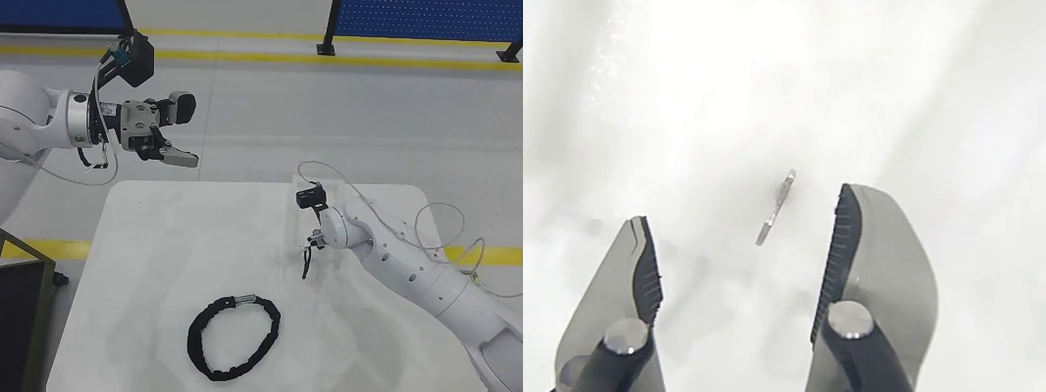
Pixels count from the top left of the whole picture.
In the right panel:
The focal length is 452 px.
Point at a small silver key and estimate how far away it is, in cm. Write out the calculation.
Pixel: (778, 203)
Endpoints: (757, 245), (793, 170)
Size in pixels = √((793 - 757)² + (245 - 170)²) = 83 px
Physical size ≈ 3.4 cm
Depth = focal length × physical size / size in pixels = 452 × 3.4 / 83 = 18.5 cm
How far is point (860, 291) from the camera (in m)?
0.09
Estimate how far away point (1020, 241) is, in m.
0.21
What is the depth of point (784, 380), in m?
0.24
